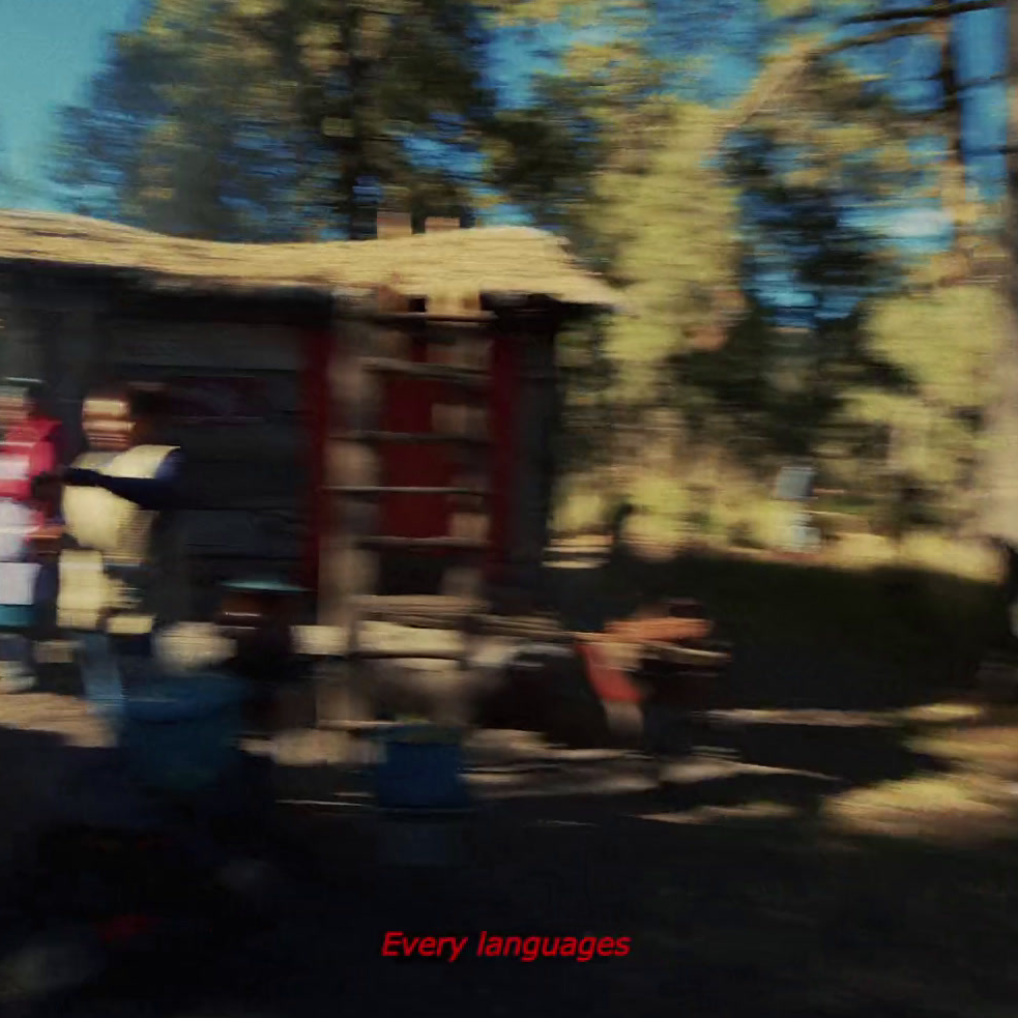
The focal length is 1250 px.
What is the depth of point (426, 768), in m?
4.387
